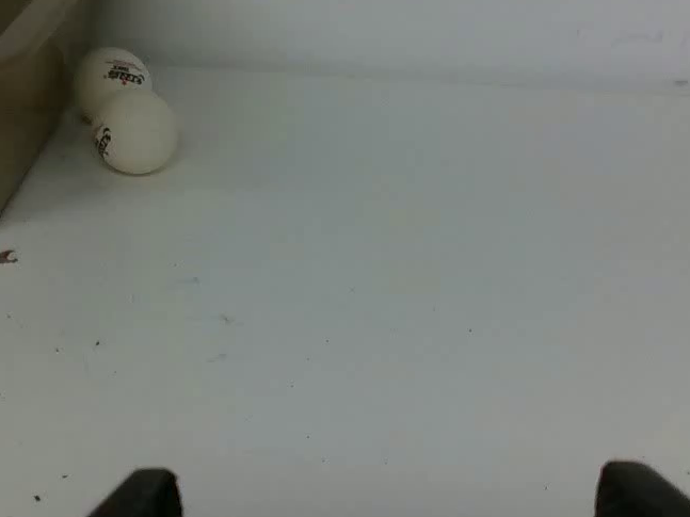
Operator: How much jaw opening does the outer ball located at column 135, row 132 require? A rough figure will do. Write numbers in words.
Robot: Four centimetres
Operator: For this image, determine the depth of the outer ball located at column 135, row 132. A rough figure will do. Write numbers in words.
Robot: Forty-six centimetres
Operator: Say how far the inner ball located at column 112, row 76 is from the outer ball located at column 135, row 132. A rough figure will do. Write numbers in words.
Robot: Five centimetres
